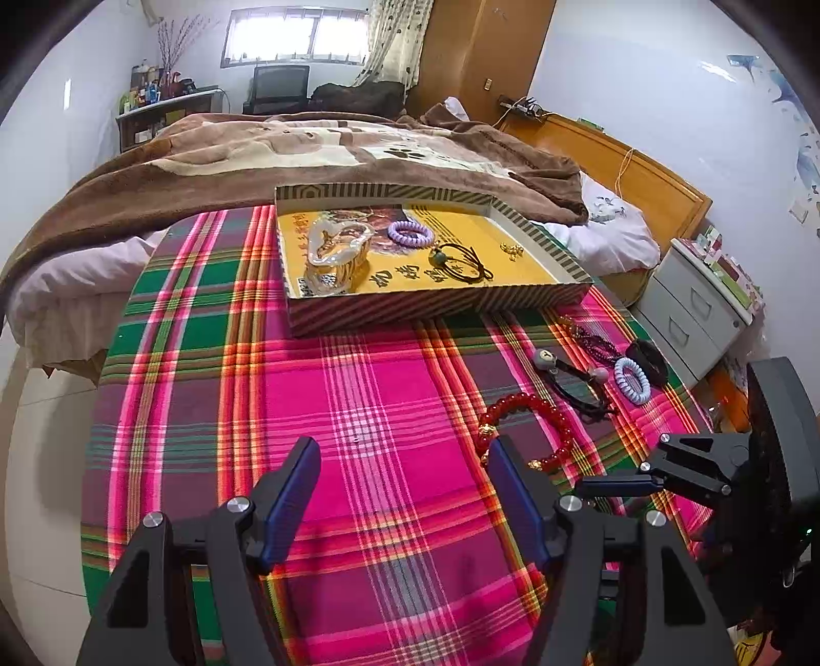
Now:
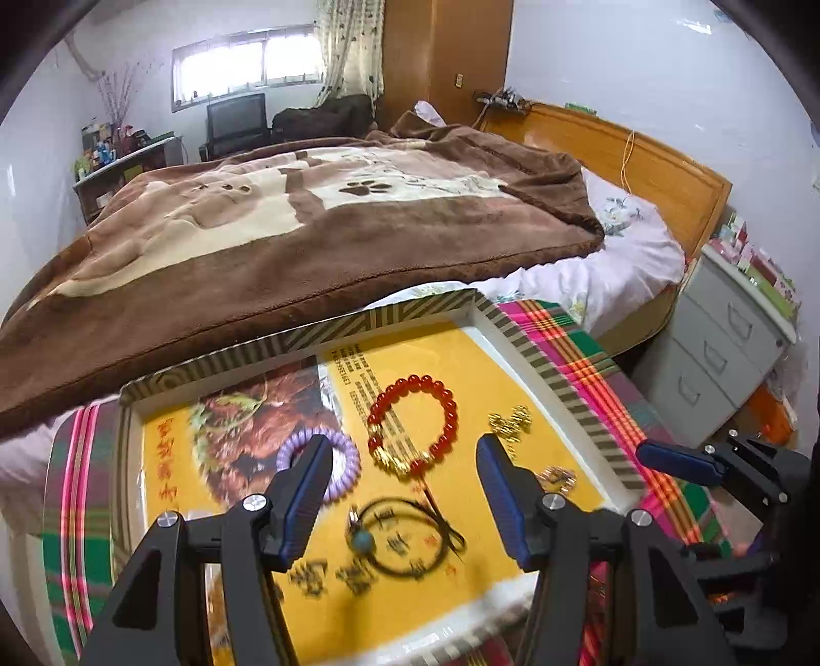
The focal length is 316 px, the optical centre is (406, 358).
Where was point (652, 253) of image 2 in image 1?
[629, 240]
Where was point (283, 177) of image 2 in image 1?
[337, 134]
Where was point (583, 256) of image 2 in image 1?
[568, 225]
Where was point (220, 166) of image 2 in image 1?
[268, 120]
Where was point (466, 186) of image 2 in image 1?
[483, 168]
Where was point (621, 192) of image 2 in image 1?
[611, 194]
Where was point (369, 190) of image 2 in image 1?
[407, 155]
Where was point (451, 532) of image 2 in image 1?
[484, 271]
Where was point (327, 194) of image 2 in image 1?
[375, 151]
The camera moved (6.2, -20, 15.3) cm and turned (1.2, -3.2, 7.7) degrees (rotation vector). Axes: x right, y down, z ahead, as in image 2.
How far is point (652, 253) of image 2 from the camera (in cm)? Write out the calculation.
In image 1: (629, 240)
Lens distortion: too large to triangulate
Depth ≈ 64.9 cm
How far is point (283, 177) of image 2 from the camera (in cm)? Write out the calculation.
In image 1: (337, 134)
Lens distortion: too large to triangulate
Depth ≈ 73.8 cm
